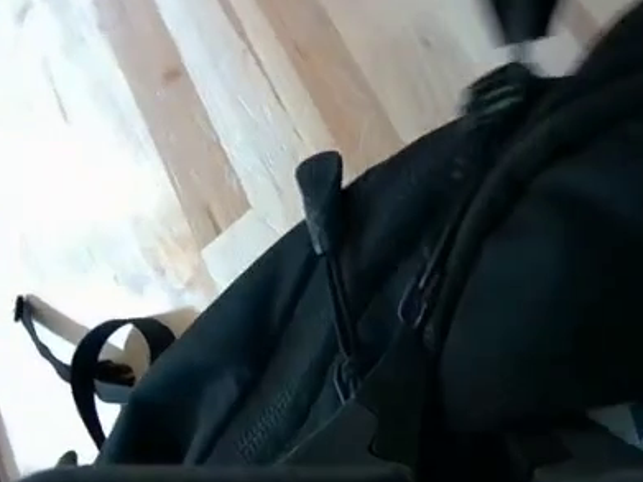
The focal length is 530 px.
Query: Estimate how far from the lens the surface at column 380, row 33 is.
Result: 9.5 inches
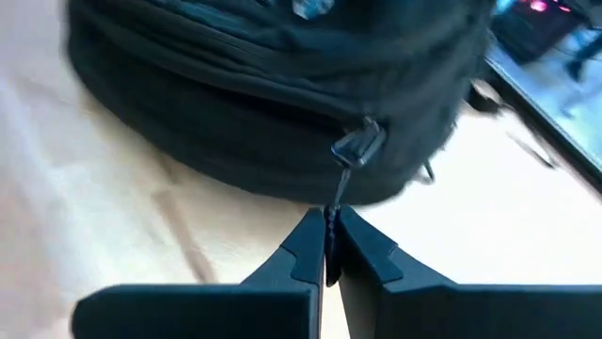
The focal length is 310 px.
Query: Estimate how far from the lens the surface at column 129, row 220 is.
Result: 7.6 inches
